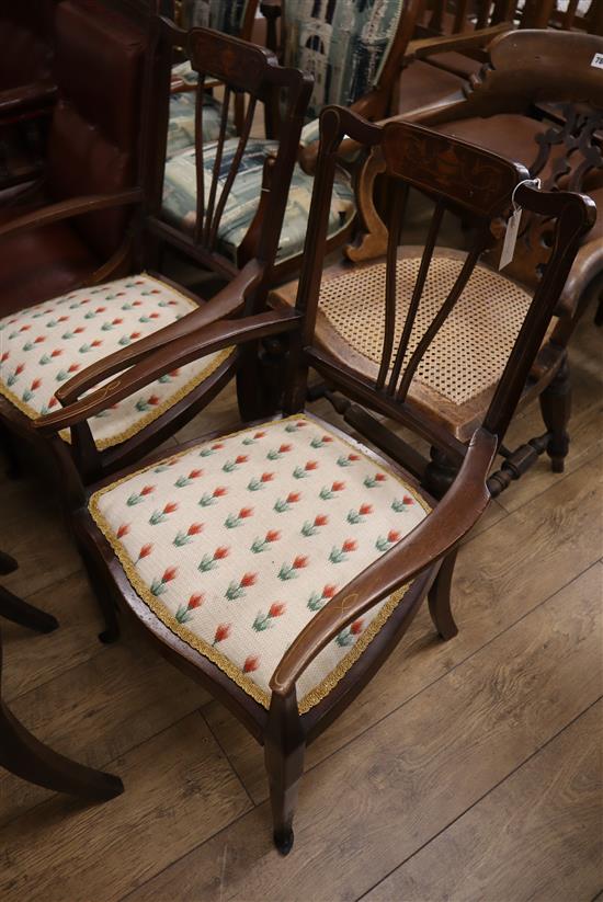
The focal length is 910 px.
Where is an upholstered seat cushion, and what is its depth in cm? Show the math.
Pixel: (260, 544)
Opposite edges: (115, 550), (424, 514)
Apparent size = sqrt((424 - 115)^2 + (550 - 514)^2) = 311 px
True size: about 41.8 cm
Distance = focal length * true size / apparent size = 910 * 41.8 / 311 = 122.3 cm
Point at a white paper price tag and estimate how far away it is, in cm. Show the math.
Pixel: (513, 226)
Opposite edges: (499, 271), (527, 179)
Apparent size = sqrt((527 - 499)^2 + (271 - 179)^2) = 96 px
True size: about 12.3 cm
Distance = focal length * true size / apparent size = 910 * 12.3 / 96 = 116.6 cm
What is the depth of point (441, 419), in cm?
135.9
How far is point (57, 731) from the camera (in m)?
1.456
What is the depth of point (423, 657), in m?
1.572
